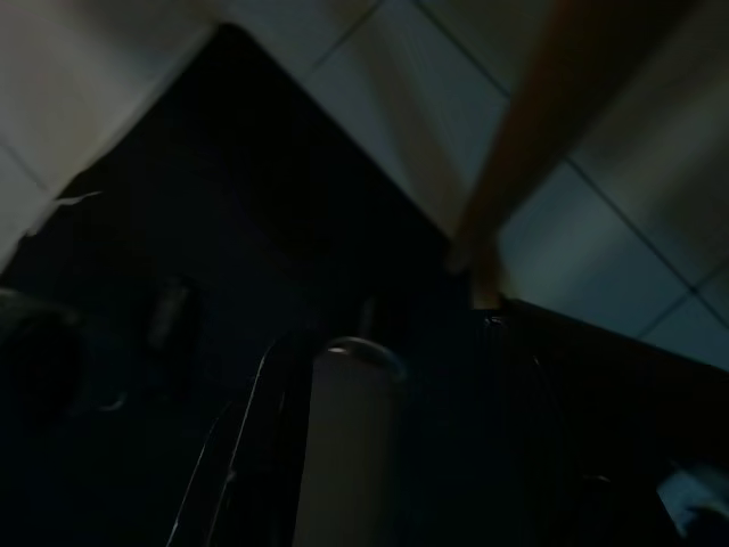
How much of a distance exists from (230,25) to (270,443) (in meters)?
0.706

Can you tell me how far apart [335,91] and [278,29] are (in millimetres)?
122

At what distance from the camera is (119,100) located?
2.155 feet

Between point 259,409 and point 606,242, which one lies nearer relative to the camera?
point 259,409

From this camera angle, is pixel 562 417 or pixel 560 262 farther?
pixel 560 262

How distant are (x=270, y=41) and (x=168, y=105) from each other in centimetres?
17.1

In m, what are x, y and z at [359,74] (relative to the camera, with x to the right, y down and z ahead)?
(-0.009, -0.266, 0.630)

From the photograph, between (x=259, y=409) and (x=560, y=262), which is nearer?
(x=259, y=409)

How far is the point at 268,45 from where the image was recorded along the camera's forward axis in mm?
642

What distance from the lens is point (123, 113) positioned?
65.6cm

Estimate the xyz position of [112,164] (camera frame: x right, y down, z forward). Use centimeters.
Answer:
(-36.3, -14.9, 65.5)

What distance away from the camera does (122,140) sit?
25.81 inches

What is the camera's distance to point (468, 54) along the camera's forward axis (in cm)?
61.8

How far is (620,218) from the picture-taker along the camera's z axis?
23.46 inches

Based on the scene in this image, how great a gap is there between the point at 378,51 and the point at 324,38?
7.9 centimetres

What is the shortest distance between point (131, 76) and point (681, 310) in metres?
0.815

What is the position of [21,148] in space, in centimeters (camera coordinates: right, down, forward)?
(-50.4, -17.5, 66.8)

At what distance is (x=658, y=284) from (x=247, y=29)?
654 mm

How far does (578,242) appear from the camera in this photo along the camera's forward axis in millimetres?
596

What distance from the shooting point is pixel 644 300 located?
23.33 inches

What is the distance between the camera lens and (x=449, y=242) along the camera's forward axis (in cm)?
61.4
